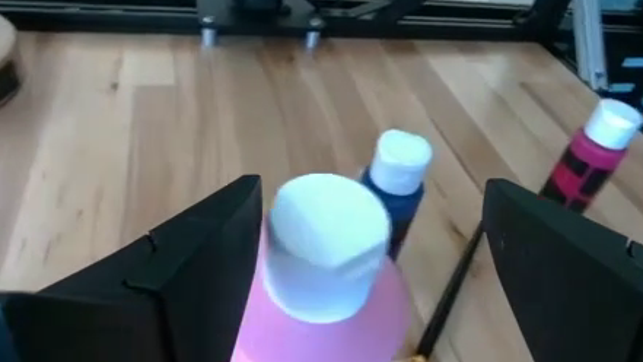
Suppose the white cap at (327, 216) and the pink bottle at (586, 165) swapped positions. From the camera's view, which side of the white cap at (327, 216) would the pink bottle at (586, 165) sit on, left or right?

left

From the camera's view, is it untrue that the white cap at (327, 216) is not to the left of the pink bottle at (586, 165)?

yes

